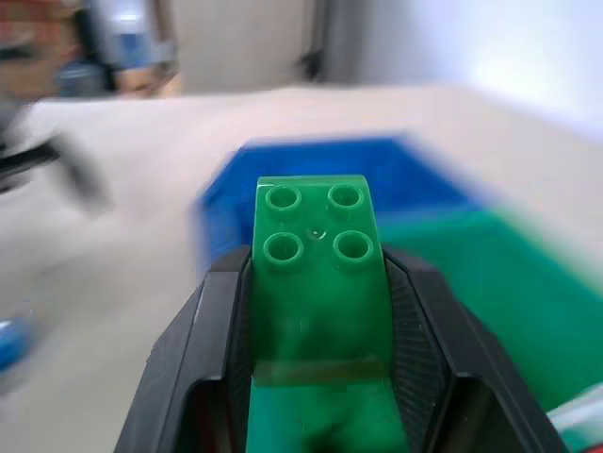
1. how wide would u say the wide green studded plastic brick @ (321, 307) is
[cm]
Something like 2.9 cm.
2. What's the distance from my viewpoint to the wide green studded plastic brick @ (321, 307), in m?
Somewhere near 0.081 m.
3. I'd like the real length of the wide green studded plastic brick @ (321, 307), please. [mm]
Roughly 52 mm.
